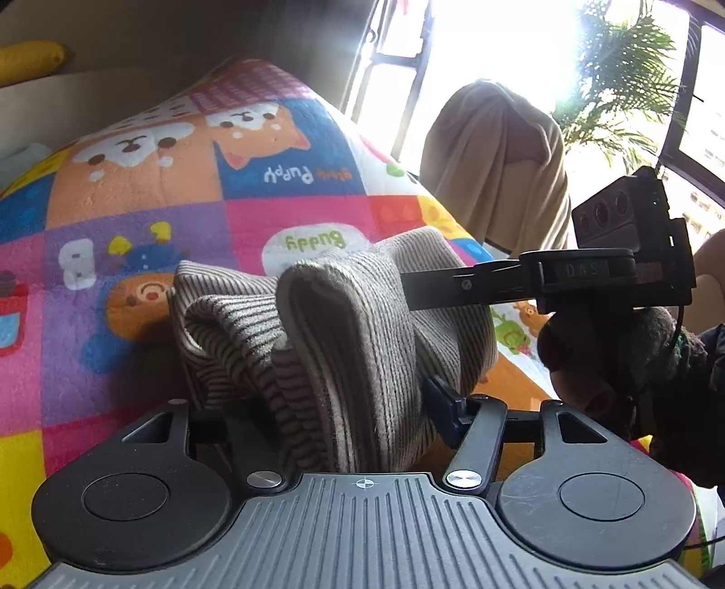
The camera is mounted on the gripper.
Question: Depth reading at the surface at (508, 399)?
Answer: Around 25.2 cm.

Question: Which is closer to where the photo was taken from, the surface at (468, 132) or the surface at (614, 337)?
Answer: It's the surface at (614, 337).

Question: For this image, determine the depth of the surface at (265, 143).
Answer: 36.9 cm or so.

Question: From the camera, how far is the surface at (596, 316)?
Answer: It's about 14.8 cm away.

Question: The surface at (607, 327) — depth?
Answer: 14.7 cm or so.

